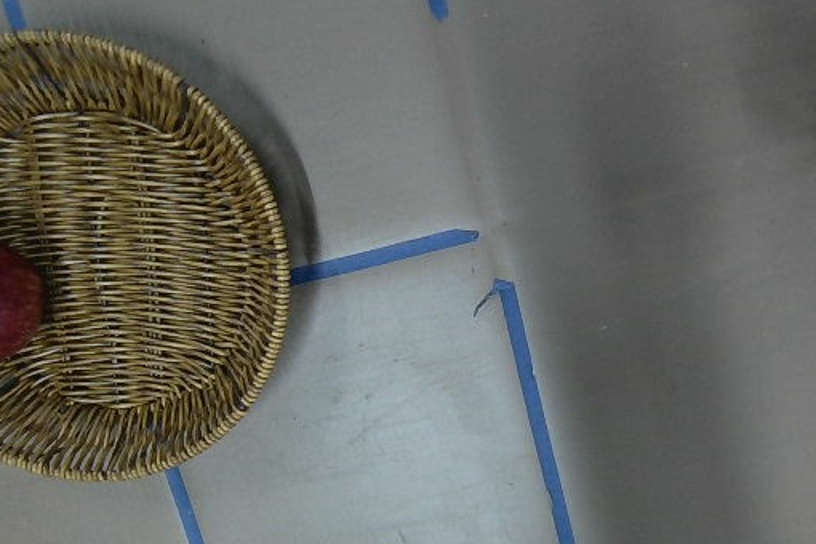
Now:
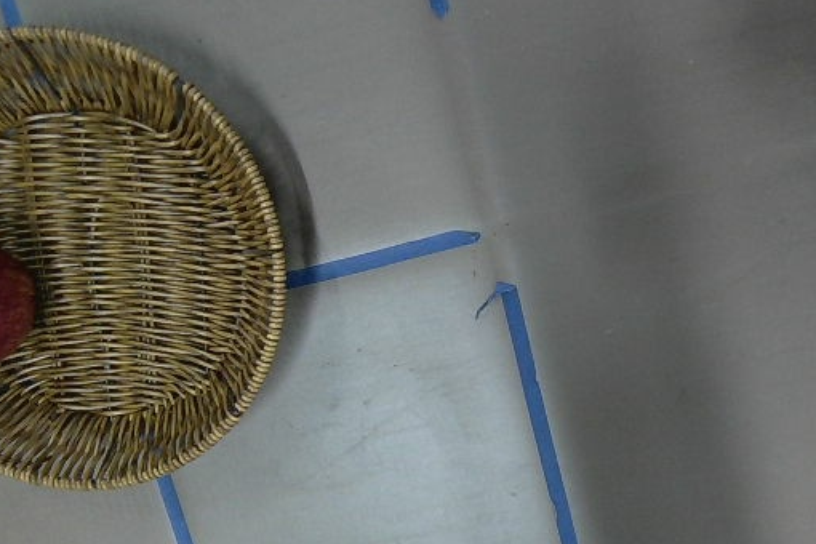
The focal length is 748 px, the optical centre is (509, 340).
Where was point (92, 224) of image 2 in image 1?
[98, 222]
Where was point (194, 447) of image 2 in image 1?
[201, 440]
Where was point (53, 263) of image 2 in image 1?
[61, 260]
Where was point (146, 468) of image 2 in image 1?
[155, 460]
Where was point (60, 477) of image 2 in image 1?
[71, 469]
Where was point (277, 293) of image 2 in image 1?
[282, 292]
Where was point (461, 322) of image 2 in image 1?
[460, 318]
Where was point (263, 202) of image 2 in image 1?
[267, 203]
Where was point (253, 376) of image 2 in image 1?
[258, 372]
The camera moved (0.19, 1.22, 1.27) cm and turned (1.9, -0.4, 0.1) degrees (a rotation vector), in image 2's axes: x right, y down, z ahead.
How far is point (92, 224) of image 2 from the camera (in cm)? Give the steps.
Match in image 1: (98, 222)
Lens distortion: small
Corrected for the turn = (98, 222) rotated by (-1.9, 0.4, -0.1) degrees = (106, 248)
Disparity in y = 248 - 224 = 24 px
Pixels from centre = 248 - 340 = -92 px
Depth = (focal length * move down - pixels from centre * move ahead) / disparity = (748 * 1.22 - (-92) * 1.27) / 24 = (912.56 - (-116.84)) / 24 = 1029.4 / 24 = 42.9 cm
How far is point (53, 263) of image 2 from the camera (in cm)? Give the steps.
Match in image 1: (61, 260)
Lens distortion: small
Corrected for the turn = (61, 260) rotated by (-1.9, 0.4, -0.1) degrees = (69, 286)
Disparity in y = 286 - 263 = 23 px
Pixels from centre = 286 - 340 = -54 px
Depth = (focal length * move down - pixels from centre * move ahead) / disparity = (748 * 1.22 - (-54) * 1.27) / 23 = (912.56 - (-68.58)) / 23 = 981.14 / 23 = 42.7 cm
